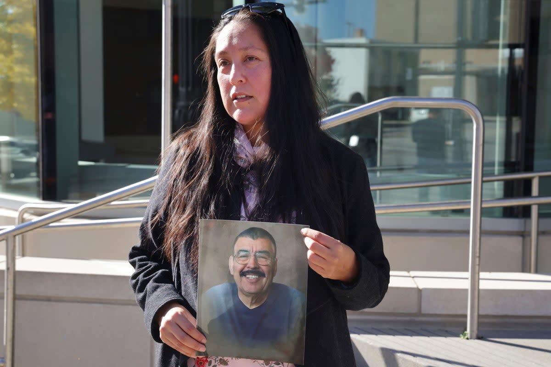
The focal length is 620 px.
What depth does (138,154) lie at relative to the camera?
7.06 meters

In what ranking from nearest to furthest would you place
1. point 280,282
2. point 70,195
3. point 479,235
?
point 280,282
point 479,235
point 70,195

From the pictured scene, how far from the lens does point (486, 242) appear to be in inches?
216

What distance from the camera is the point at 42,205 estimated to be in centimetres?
403

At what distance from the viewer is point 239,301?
4.48 feet

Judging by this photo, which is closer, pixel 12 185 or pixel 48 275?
pixel 48 275

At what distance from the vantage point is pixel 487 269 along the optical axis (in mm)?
5434

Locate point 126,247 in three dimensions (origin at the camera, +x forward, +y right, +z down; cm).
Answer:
(594, -143, 61)

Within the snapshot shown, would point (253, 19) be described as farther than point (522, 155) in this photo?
No

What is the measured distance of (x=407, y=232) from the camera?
5.68 meters

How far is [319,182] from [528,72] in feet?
16.4

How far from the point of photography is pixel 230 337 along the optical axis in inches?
54.2

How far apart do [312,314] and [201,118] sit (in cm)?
62

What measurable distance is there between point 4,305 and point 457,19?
4799 mm

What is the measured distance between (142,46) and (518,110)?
4.19m

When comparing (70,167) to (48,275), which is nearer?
(48,275)

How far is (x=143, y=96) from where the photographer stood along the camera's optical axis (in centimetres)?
721

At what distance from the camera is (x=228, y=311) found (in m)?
1.37

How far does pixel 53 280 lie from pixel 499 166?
14.0ft

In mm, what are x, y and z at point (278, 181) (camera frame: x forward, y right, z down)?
(1453, 8, -4)

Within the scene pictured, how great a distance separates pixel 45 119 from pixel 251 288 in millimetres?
6262

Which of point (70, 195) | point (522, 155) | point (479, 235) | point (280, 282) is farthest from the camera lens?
point (70, 195)

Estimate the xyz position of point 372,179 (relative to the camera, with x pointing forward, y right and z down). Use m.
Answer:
(6.21, 0.98, -0.04)
